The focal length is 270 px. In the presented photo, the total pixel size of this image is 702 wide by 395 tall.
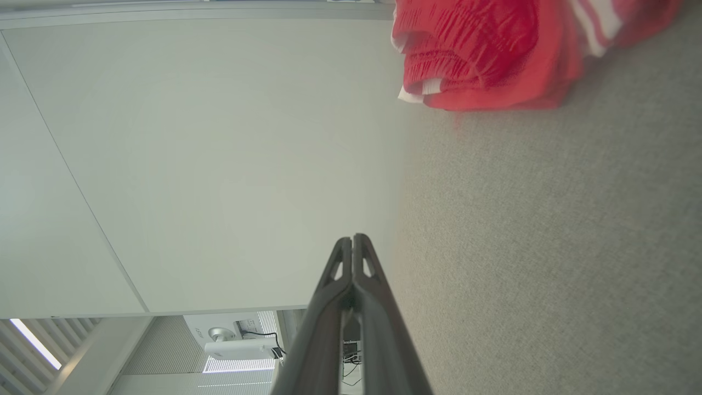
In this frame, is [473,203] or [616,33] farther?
[473,203]

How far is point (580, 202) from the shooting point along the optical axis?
0.456 ft

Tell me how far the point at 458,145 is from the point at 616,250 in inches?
5.97

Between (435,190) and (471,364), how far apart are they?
18.6 cm

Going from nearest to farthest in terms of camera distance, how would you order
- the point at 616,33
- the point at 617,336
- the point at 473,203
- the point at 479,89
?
the point at 616,33 → the point at 617,336 → the point at 479,89 → the point at 473,203

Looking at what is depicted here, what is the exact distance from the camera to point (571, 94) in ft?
0.449

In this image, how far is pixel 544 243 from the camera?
0.164 m

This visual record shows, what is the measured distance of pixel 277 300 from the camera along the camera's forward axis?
3.128 ft

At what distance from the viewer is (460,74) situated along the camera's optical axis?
17.7 centimetres

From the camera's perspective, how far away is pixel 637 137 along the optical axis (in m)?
0.110

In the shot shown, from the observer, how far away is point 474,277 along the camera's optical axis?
241 mm

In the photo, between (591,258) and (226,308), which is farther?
(226,308)

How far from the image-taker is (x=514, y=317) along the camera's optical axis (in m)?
0.195

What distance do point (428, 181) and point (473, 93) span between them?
0.151 meters

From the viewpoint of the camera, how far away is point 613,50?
11.4 centimetres

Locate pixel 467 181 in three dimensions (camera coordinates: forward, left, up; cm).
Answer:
(23.8, -10.4, 3.2)

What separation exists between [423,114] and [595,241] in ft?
0.795

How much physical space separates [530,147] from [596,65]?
52mm

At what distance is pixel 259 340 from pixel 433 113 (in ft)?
4.427

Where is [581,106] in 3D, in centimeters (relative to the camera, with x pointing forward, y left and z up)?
(13.3, -11.7, 5.7)

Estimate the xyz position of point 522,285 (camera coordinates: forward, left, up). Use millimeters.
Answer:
(183, -119, -47)

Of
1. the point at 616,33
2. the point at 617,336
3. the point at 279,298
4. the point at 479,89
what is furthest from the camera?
the point at 279,298

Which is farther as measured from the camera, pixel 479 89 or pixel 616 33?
pixel 479 89
